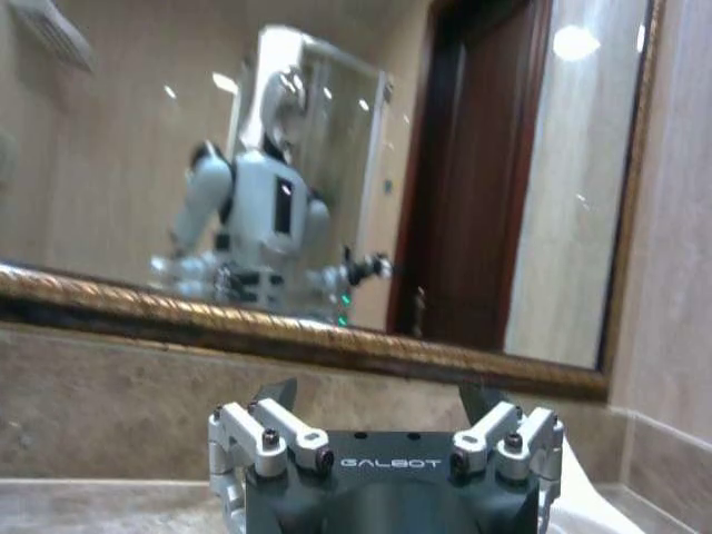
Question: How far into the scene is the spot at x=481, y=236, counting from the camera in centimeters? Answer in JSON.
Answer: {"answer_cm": 130}

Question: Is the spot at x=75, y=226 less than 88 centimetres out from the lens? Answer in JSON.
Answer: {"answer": false}

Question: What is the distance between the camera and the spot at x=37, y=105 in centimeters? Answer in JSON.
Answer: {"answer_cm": 185}

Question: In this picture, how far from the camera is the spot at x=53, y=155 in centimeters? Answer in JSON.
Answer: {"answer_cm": 202}

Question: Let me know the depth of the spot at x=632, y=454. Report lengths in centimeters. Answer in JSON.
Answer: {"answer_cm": 71}

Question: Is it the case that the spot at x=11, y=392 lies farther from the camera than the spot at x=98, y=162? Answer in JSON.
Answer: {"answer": false}

